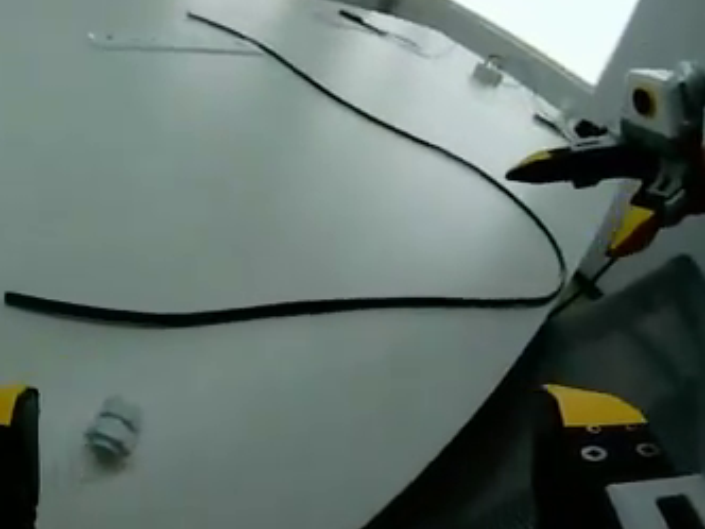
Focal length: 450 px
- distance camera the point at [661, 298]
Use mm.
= 346
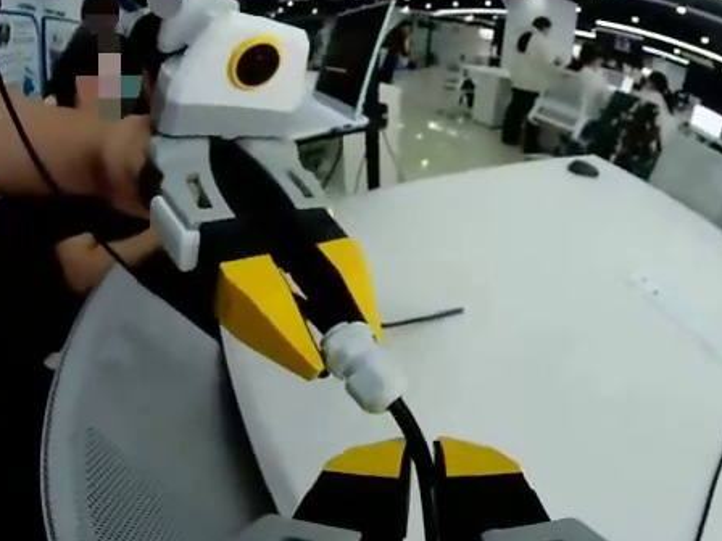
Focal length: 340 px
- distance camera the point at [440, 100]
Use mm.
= 4381
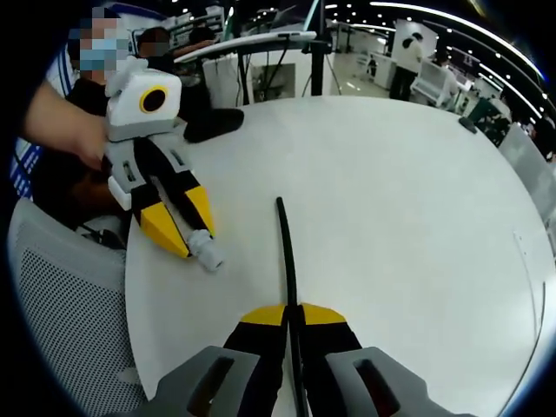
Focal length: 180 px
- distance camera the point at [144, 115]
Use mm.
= 111
